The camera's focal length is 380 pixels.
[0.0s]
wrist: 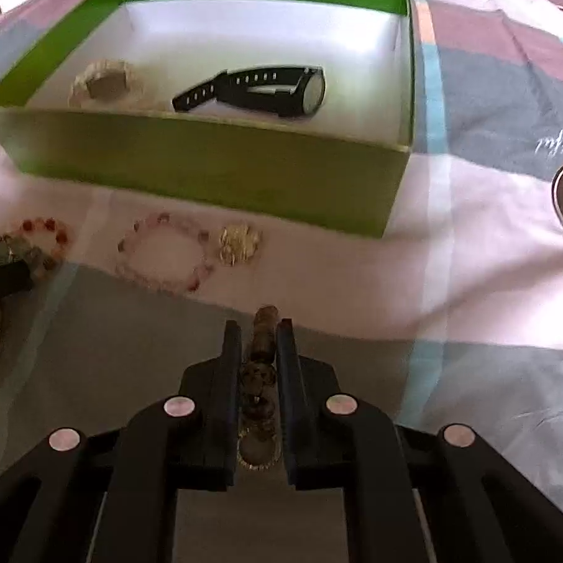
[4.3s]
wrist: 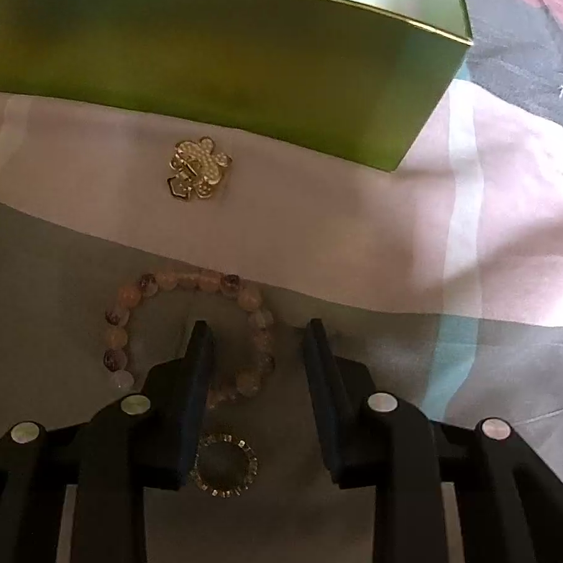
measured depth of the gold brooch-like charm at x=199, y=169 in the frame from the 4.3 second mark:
13.8 cm
